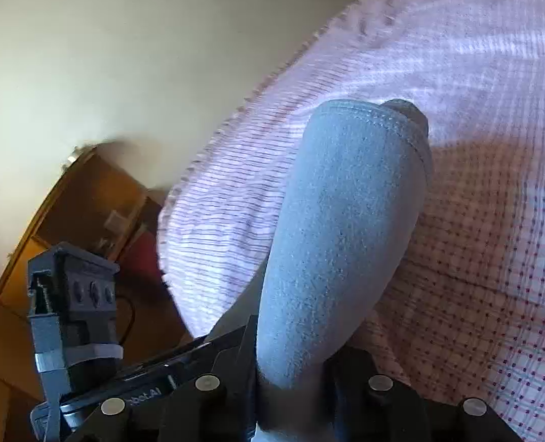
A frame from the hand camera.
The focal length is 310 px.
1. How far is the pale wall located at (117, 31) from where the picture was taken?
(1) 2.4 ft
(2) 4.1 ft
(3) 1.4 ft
2
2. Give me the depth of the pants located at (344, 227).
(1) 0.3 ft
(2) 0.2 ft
1
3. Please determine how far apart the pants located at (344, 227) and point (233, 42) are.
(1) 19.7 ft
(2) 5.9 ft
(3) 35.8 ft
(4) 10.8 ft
2
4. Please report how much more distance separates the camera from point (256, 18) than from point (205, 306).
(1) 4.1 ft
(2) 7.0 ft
1
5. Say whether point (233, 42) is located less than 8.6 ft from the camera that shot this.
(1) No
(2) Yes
2
